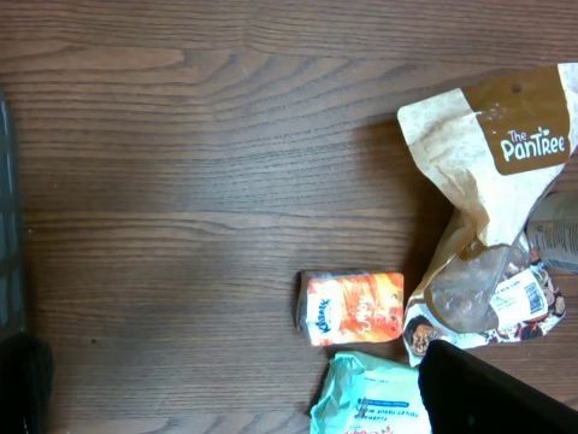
[request] A box must be placed so both the teal wipes pack and the tan Pantree pouch are to its left in the image. Which one should it sit just beside, the tan Pantree pouch or the teal wipes pack?
[reply] The tan Pantree pouch
[request] With a horizontal ruler's zero at the left edge of the photo, which has the larger reading, the teal wipes pack or the tan Pantree pouch?
[reply] The tan Pantree pouch
[request] If fog creeps into the image from the bottom edge, which of the teal wipes pack or the tan Pantree pouch is swallowed first?
[reply] The teal wipes pack
